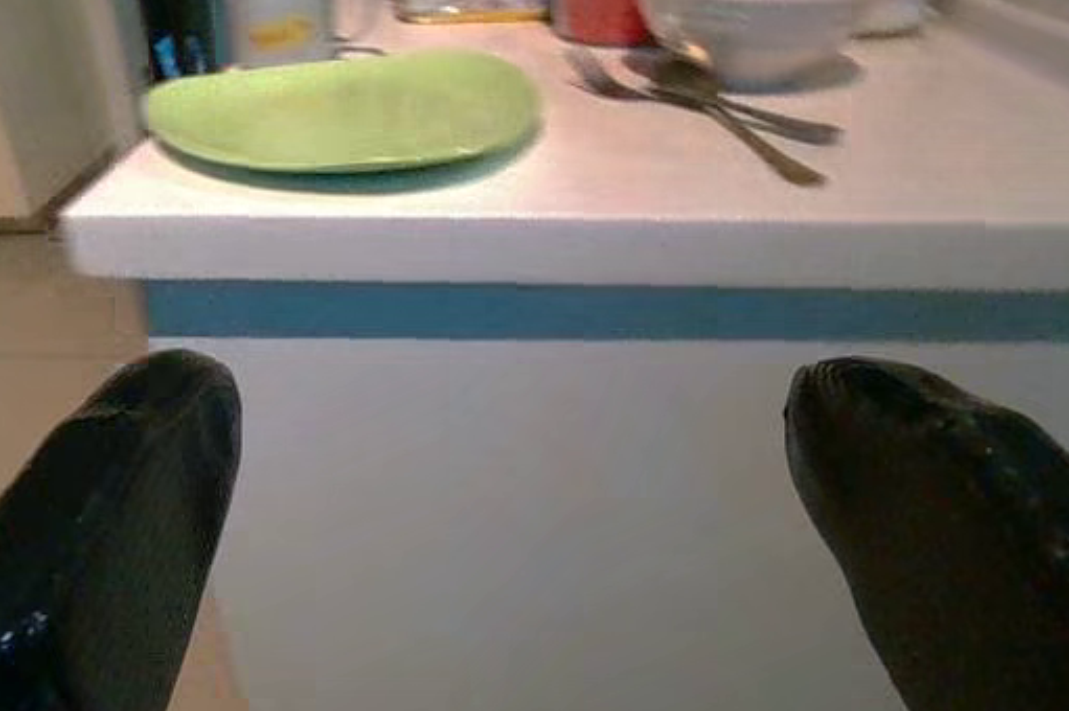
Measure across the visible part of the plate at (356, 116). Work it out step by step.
True size ≈ 21.4 cm
Opposite edges: (157, 137), (538, 97)
Size in the image = √((538 - 157)² + (137 - 97)²) = 383 px
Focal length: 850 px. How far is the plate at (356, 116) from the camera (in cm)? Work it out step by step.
Distance = focal length · true size / size in the image = 850 · 21.4 / 383 = 47.5 cm
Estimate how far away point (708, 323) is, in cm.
40.9
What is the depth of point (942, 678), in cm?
7.5
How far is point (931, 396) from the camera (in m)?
0.081
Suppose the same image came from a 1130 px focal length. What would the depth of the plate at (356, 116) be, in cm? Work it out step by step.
Distance = focal length · true size / size in the image = 1130 · 21.4 / 383 = 63.1 cm
